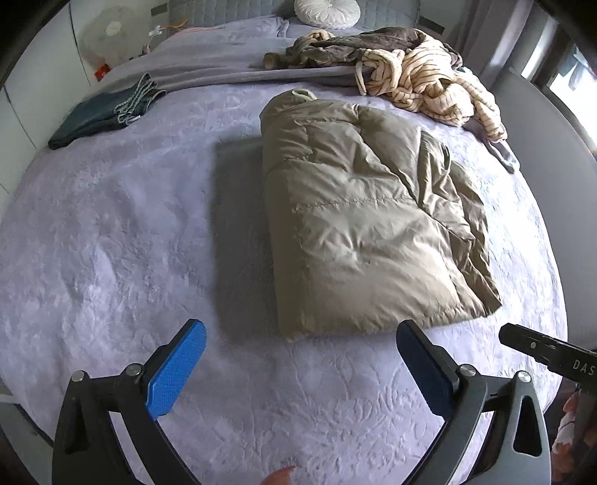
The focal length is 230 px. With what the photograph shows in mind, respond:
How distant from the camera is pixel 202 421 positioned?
0.644 feet

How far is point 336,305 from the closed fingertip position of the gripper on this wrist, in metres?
0.066

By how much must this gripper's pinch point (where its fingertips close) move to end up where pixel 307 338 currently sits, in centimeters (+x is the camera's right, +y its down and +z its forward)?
(0.9, 6.0, 12.6)

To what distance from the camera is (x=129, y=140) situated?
34.9 cm

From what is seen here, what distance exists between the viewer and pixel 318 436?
199 mm

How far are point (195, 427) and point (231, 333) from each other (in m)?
0.128

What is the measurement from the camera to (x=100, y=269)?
25.0 cm

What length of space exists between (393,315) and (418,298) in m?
0.029

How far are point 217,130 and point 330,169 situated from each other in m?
0.285

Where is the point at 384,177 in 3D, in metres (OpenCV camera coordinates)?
(0.092, -0.086, 0.230)

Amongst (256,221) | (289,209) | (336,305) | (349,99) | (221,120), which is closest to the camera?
(336,305)

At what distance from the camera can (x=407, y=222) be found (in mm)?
214

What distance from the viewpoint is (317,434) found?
0.658 feet

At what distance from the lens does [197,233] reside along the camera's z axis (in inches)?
11.57

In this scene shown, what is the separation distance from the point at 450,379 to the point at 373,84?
2.190 feet

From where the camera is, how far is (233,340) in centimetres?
24.7

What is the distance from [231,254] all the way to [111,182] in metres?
0.285

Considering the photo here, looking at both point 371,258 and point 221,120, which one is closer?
point 371,258

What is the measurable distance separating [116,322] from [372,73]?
2.414ft

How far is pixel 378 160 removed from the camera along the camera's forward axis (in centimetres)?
23.4

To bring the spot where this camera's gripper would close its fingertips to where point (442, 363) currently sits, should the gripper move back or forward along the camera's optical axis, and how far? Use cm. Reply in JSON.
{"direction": "back", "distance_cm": 6.0}

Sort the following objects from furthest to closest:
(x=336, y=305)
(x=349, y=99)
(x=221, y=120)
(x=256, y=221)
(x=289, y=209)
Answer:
(x=349, y=99) > (x=221, y=120) > (x=256, y=221) > (x=289, y=209) > (x=336, y=305)

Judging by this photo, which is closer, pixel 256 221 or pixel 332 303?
pixel 332 303

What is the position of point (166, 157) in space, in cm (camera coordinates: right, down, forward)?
(-23.6, -17.6, 33.7)

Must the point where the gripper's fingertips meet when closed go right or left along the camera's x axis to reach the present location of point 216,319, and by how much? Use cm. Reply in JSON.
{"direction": "left", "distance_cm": 9.7}

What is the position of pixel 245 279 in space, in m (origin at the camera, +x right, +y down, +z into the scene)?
(-0.066, 0.029, 0.278)

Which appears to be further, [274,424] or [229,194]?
[229,194]
